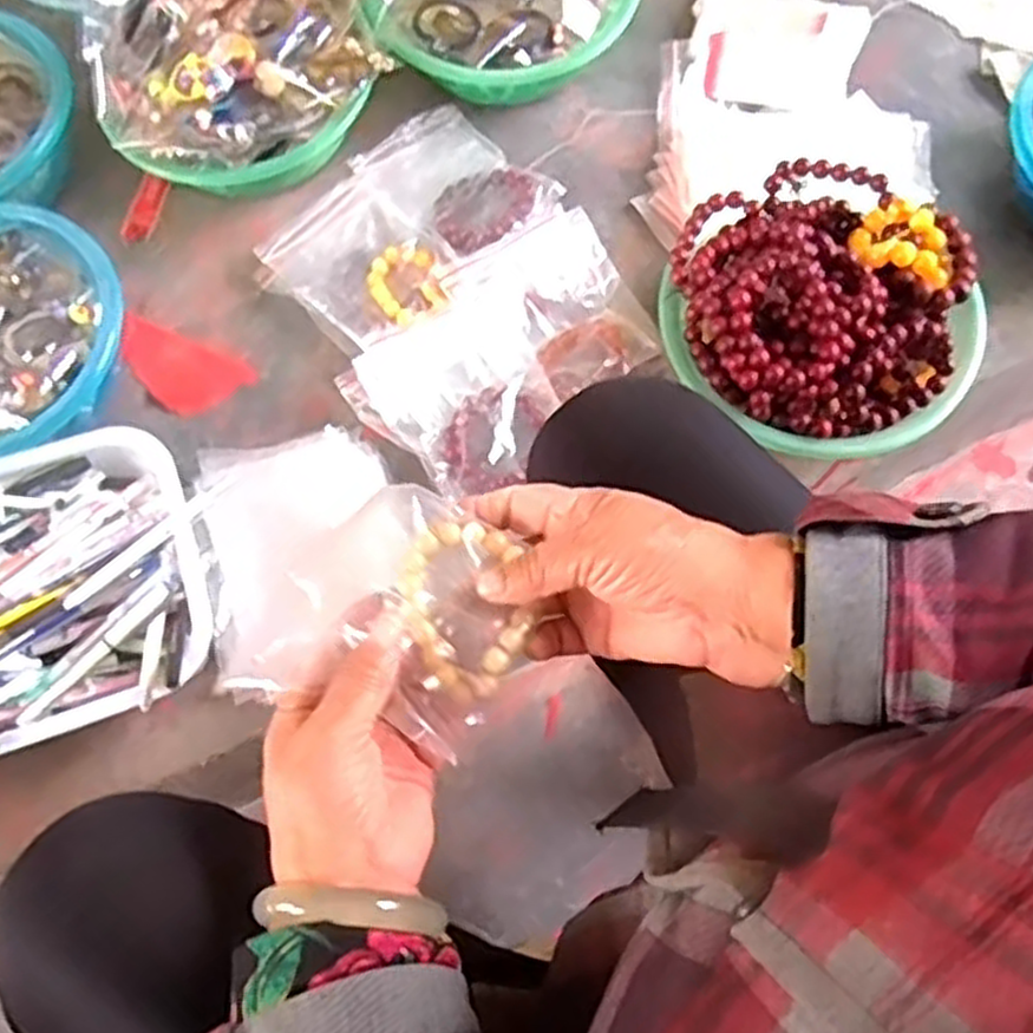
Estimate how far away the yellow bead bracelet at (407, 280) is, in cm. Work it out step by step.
Edges: (406, 242), (406, 328)
Actual size ≈ 7.0 cm
Apparent size = 328 - 242 = 86 px
Focal length ≈ 890 px
Distance = focal length · actual size / apparent size = 890 · 7.0 / 86 = 72.4 cm
